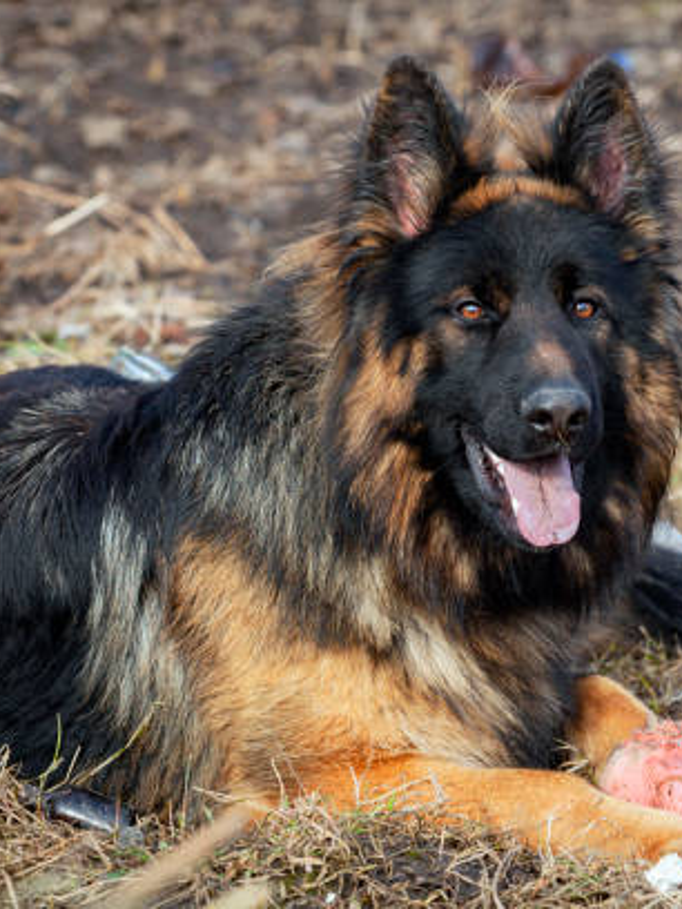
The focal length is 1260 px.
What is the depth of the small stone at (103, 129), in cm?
980.5
